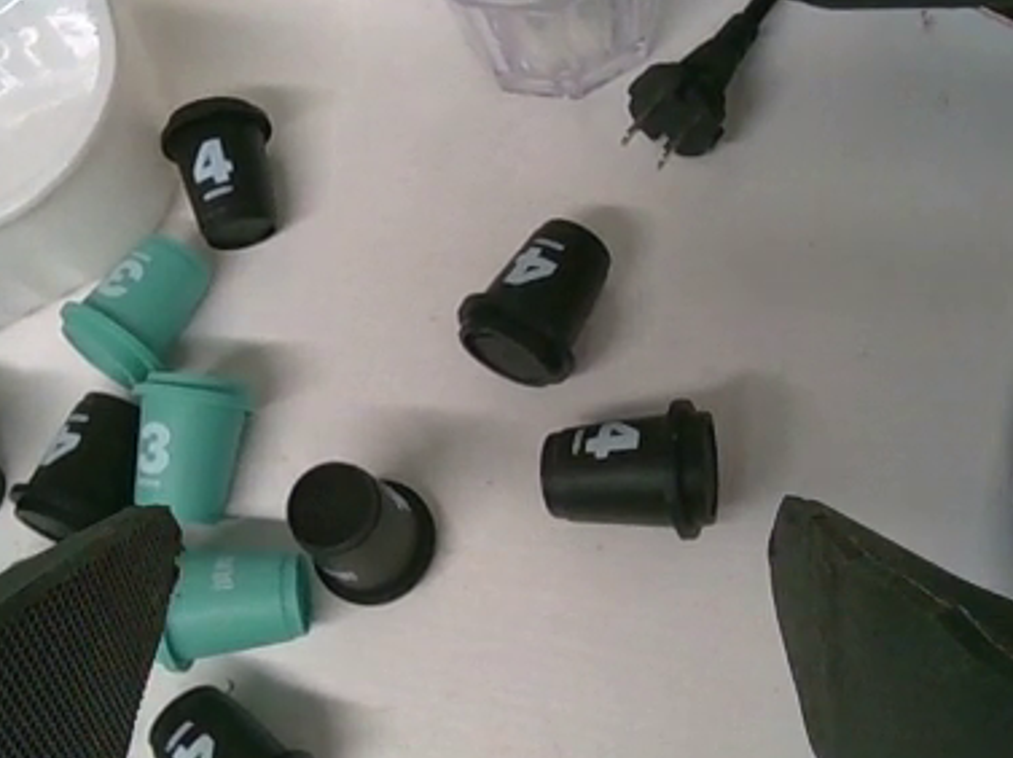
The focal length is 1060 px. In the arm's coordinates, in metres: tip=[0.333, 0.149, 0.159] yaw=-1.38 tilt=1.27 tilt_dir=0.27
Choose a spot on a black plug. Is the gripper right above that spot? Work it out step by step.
Black plug: at (675, 103)
Where the gripper would land: (592, 678)
Gap right in the picture ≈ 0.036 m
Gap up in the picture ≈ 0.159 m
Picture right, in the arm's axes = (cos(yaw), sin(yaw)) = (cos(-1.38), sin(-1.38)) = (0.190, -0.982)
Picture up, in the arm's axes = (-sin(yaw), cos(yaw)) = (0.982, 0.190)
Move = gap right × picture right + gap up × picture up = 0.036 × (0.190, -0.982) + 0.159 × (0.982, 0.190) = (0.163, -0.005) m
Target = tip + move = (0.333, 0.149) + (0.163, -0.005) = (0.496, 0.144) m
Distance to move = √(0.163² + (-0.005)²) = 0.163 m
Lined up (within 0.02 m)? 0.163 ≥ 0.02, so no
